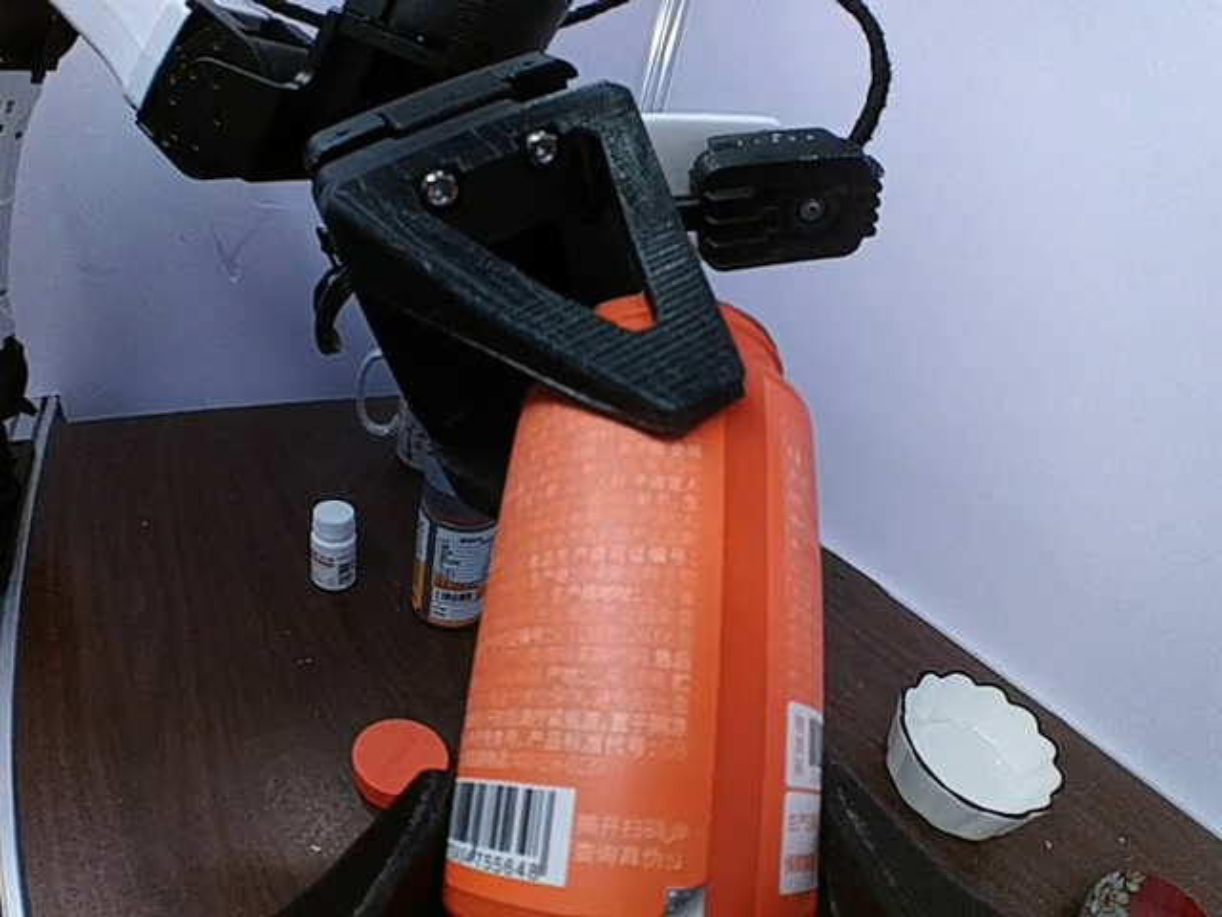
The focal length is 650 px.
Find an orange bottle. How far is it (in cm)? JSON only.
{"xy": [642, 755], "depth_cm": 6.8}
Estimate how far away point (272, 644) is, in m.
0.358
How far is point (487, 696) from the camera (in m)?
0.079
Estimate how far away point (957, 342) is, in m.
0.565
